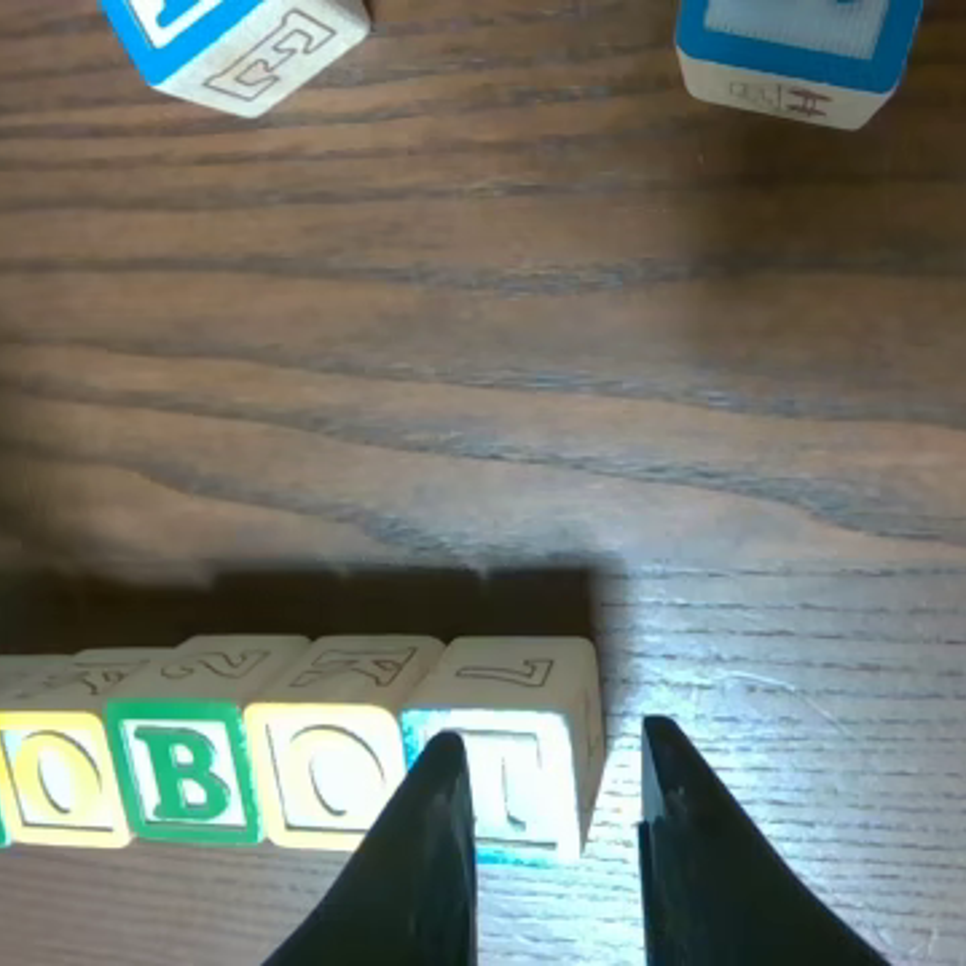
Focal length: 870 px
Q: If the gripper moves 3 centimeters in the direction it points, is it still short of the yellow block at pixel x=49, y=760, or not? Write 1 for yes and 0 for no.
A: 1
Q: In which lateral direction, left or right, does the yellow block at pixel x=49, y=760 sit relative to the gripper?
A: Left.
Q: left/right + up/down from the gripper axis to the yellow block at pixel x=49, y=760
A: Left 9.4 centimeters and down 5.0 centimeters.
